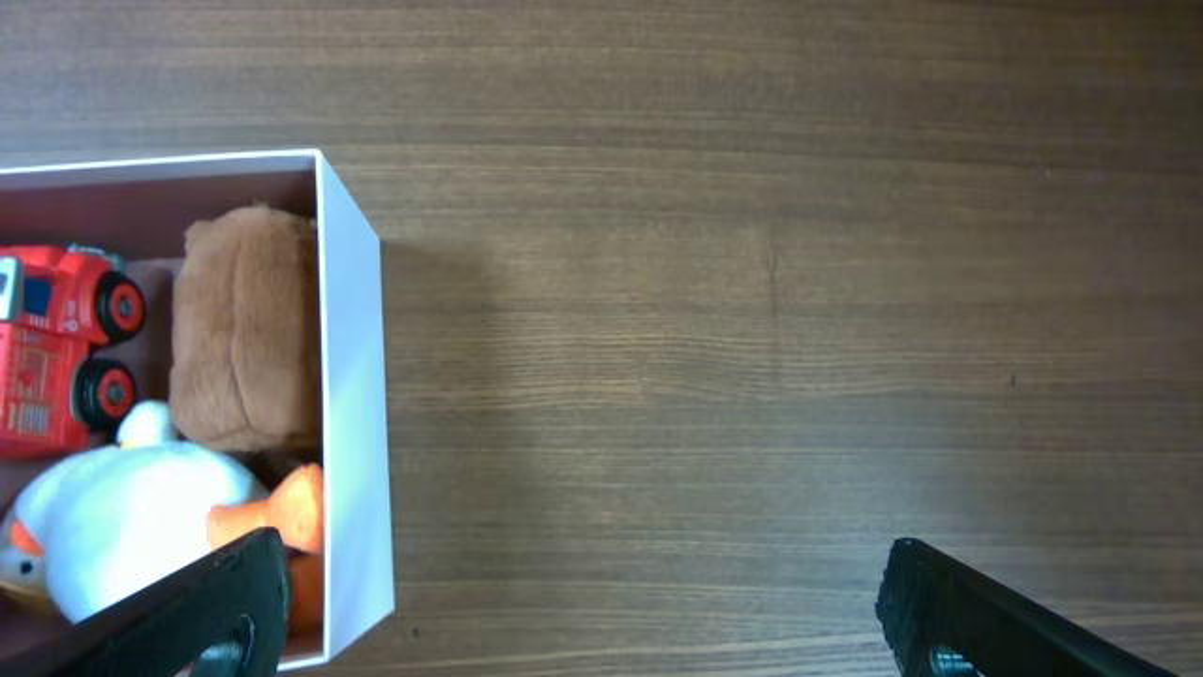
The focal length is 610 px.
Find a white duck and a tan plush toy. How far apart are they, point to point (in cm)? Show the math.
White duck: pixel (109, 510), depth ≈ 23.2 cm
Tan plush toy: pixel (245, 318), depth ≈ 23.3 cm
Offset in the image plane ≈ 9.0 cm
Depth offset = 23.3 - 23.2 = 0.1 cm
Straight-line distance = √(offset in the image plane² + depth offset²) = √(9.0² + 0.1²) = 9.0 cm
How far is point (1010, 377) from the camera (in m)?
0.339
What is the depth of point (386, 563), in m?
0.279
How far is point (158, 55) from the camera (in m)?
0.350
